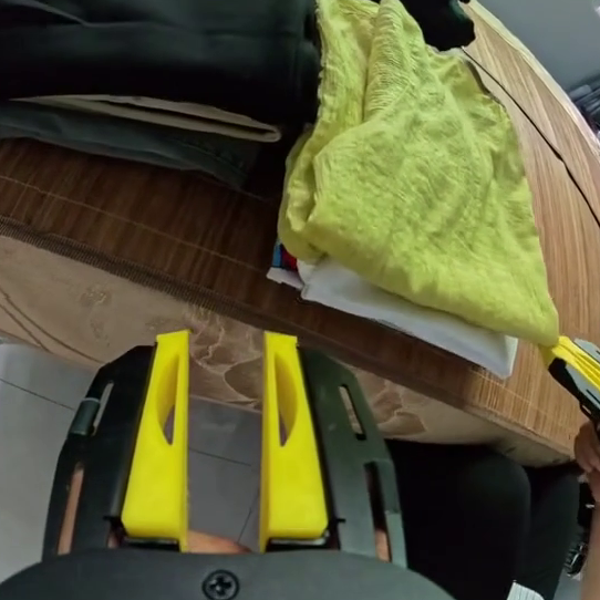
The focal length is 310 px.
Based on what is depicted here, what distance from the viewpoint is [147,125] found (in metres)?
0.221

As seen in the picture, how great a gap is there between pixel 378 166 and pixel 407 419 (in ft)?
1.018

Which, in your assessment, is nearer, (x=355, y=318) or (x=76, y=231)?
(x=76, y=231)

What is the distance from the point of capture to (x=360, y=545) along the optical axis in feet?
0.185

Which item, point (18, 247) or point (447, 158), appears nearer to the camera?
point (18, 247)

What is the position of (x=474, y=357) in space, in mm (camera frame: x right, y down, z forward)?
(189, 54, 312)

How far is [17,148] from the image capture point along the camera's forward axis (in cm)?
20.0

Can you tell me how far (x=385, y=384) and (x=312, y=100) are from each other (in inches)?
10.85

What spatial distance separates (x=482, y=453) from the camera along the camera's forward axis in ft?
1.424

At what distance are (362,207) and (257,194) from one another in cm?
11.5

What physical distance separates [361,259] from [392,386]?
0.577 feet

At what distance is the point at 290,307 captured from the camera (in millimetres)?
289

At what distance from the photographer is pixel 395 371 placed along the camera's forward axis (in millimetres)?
331

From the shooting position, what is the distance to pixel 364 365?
1.036ft

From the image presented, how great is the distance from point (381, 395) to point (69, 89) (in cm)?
42.1

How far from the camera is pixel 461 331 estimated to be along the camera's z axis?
0.291 meters

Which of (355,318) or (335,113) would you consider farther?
(355,318)

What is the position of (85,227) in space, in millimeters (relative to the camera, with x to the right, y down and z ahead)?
(-179, -69, 223)

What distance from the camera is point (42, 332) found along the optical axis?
273mm

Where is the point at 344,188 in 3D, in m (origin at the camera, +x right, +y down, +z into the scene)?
(0.032, -0.075, 0.209)

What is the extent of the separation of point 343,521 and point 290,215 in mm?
180
